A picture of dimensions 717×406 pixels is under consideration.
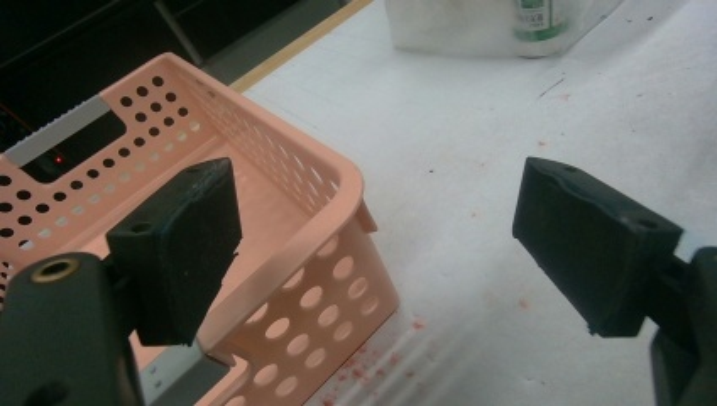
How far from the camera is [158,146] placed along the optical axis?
32.3cm

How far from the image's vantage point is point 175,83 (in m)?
0.31

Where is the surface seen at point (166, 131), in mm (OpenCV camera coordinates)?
(-170, -64, 323)

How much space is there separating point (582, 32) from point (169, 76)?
31.8 centimetres

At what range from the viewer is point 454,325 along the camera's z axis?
0.520ft

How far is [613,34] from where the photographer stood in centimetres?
24.8

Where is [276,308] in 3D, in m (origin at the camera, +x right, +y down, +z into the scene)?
(-0.026, 0.033, 0.117)

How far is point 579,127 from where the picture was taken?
20.5 centimetres

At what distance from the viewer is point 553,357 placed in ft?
0.45

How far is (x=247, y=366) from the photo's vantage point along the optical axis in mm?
120

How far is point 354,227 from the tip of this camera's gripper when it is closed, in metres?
0.02

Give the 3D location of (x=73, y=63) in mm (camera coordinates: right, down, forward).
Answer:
(-1071, -526, 1365)

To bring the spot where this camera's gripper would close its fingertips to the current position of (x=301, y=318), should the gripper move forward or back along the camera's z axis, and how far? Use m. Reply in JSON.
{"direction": "forward", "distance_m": 0.021}

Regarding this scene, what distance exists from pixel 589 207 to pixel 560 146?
14.1 centimetres

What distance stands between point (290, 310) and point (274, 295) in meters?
0.01

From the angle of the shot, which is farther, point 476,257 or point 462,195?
point 462,195

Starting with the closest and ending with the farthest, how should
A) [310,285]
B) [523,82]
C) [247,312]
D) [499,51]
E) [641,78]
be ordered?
1. [247,312]
2. [310,285]
3. [641,78]
4. [523,82]
5. [499,51]

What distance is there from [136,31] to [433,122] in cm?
151.8

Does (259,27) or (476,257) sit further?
(259,27)

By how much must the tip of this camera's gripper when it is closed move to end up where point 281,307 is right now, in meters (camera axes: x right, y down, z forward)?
(-0.030, 0.038, 0.010)

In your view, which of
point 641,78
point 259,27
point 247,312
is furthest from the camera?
point 259,27

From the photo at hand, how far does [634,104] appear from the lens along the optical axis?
0.664 feet

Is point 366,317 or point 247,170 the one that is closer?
point 366,317

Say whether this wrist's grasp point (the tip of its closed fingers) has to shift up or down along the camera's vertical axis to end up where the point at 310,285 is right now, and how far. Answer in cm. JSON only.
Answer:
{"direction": "down", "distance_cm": 3.2}

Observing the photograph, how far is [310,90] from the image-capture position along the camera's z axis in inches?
13.94

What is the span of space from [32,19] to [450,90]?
1673 millimetres

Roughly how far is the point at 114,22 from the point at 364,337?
1037mm
